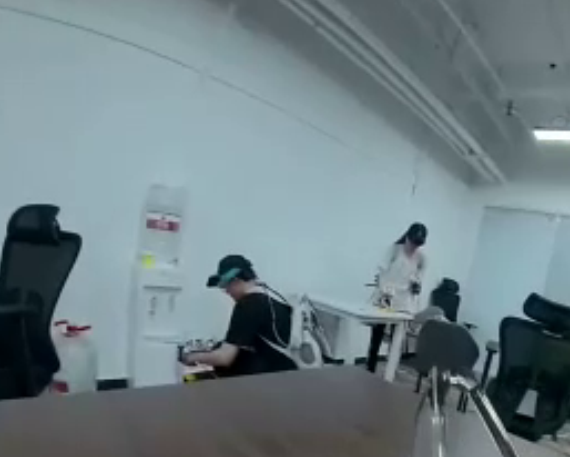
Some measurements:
lens-to-spot at (196, 245) distance - 8 feet.
closer to camera (the spot at (225, 216) vs the spot at (311, 218)) - The spot at (225, 216).
z offset the spot at (506, 285) from the spot at (322, 89) - 2 feet.
distance camera to the spot at (138, 258) - 7 feet.
